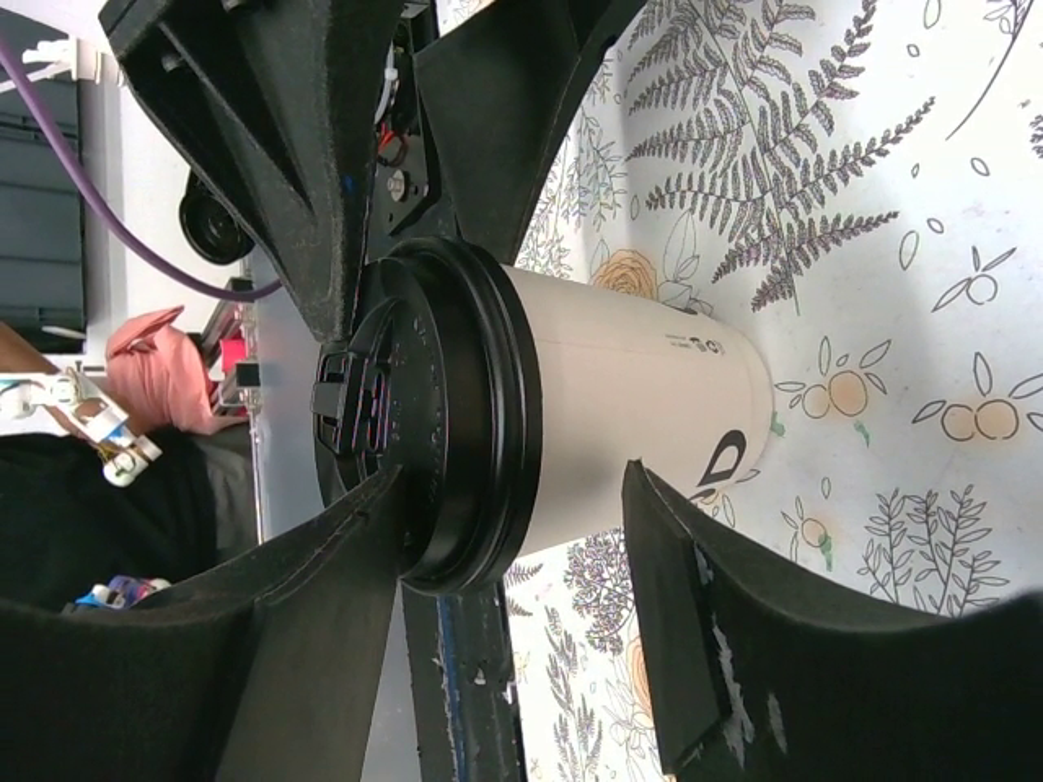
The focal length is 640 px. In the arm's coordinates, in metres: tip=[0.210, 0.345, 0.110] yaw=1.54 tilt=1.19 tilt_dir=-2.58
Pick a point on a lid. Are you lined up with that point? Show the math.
Lid: pixel (432, 395)
Where the gripper would land if it went straight down: (703, 464)
Offset right in the picture ≈ 0.003 m
Offset up in the picture ≈ 0.019 m
Picture right, in the arm's axes = (cos(yaw), sin(yaw)) = (cos(1.54), sin(1.54)) = (0.031, 1.000)
Picture up, in the arm's axes = (-sin(yaw), cos(yaw)) = (-1.000, 0.031)
Move = offset right × picture right + offset up × picture up = 0.003 × (0.031, 1.000) + 0.019 × (-1.000, 0.031) = (-0.019, 0.004) m
Goal = tip + move = (0.210, 0.345) + (-0.019, 0.004) = (0.191, 0.349) m
Distance to move = √((-0.019)² + 0.004²) = 0.019 m
Lined up (within 0.02 m)? 0.019 < 0.02, so yes
